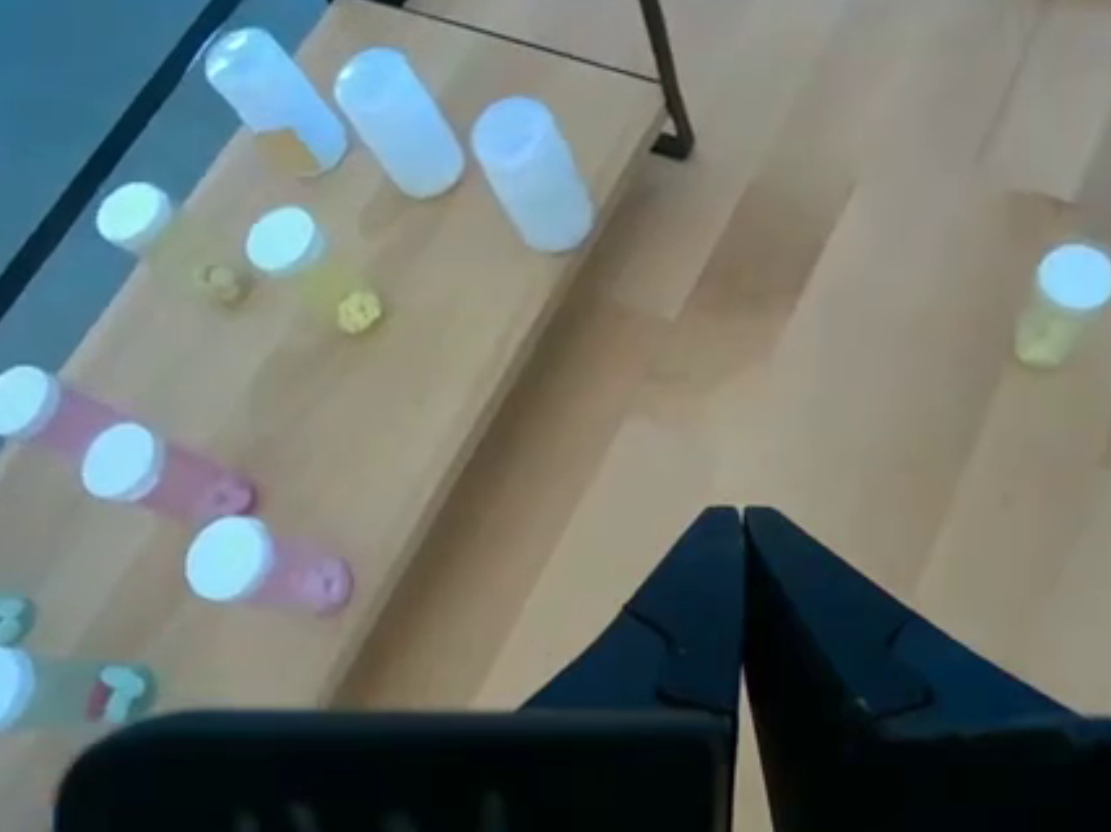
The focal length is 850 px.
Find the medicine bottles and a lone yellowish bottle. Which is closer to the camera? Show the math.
Medicine bottles: pixel (409, 126), depth ≈ 34.0 cm
Lone yellowish bottle: pixel (1068, 302), depth ≈ 29.8 cm
Compare the depths: 29.8 < 34.0
Closer to the camera: lone yellowish bottle
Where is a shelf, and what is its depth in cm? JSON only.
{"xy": [474, 347], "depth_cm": 34.8}
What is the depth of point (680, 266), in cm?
39.8
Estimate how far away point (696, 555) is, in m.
0.088
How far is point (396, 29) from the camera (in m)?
0.416
